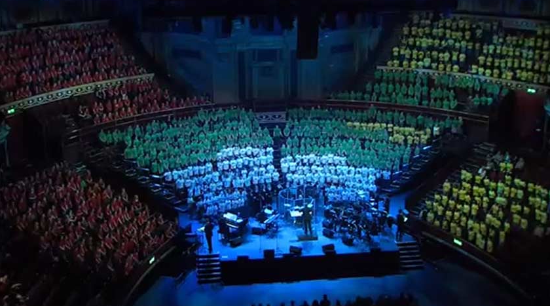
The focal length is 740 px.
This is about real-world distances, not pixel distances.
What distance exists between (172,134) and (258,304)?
7.72 m

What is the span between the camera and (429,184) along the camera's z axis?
22.9m

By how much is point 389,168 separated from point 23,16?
44.9 feet

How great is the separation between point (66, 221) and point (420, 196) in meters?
10.5

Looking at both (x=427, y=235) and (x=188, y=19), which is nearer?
(x=188, y=19)

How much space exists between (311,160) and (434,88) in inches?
256

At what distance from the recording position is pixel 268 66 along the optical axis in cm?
2852

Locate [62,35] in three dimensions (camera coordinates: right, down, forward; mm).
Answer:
(-7529, -4153, 26192)

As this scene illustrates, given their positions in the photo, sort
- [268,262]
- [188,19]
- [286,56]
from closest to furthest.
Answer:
[188,19] → [268,262] → [286,56]

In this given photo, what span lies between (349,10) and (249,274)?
8317mm

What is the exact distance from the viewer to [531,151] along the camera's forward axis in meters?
23.7

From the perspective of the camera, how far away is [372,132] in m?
25.2

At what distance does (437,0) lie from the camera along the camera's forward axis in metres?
16.9

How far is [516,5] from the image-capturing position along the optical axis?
2611 cm

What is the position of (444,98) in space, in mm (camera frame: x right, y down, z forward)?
(6065, -1940, 26267)

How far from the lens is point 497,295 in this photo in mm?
19339

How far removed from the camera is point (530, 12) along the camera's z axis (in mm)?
25733

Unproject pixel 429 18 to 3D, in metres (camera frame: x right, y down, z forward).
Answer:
(5.92, -5.15, 28.26)

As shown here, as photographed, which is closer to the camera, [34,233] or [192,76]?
[34,233]

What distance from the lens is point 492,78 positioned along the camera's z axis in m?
25.8

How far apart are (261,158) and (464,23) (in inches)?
379

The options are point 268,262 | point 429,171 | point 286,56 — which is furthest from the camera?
point 286,56

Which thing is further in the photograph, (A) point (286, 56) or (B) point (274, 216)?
(A) point (286, 56)
